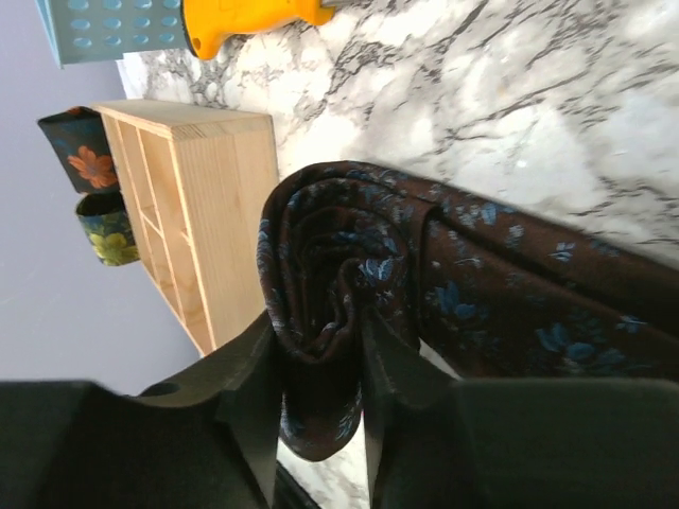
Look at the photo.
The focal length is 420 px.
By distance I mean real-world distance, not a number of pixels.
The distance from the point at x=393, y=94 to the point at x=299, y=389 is 10 centimetres.
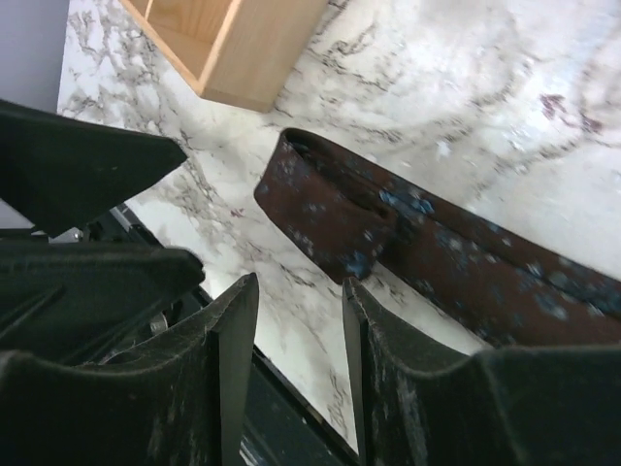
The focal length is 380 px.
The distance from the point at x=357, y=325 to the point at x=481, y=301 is 9 centimetres.
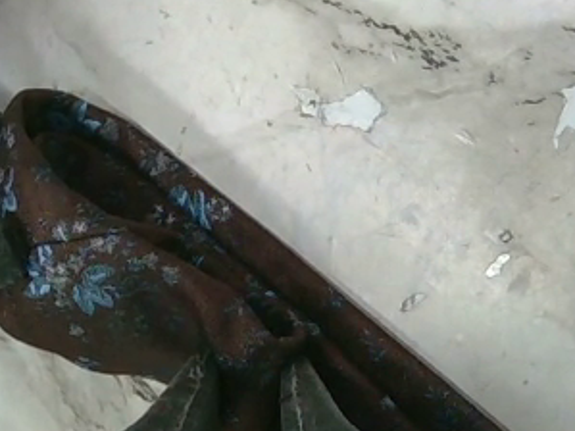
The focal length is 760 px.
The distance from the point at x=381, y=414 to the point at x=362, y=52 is 7 centimetres.
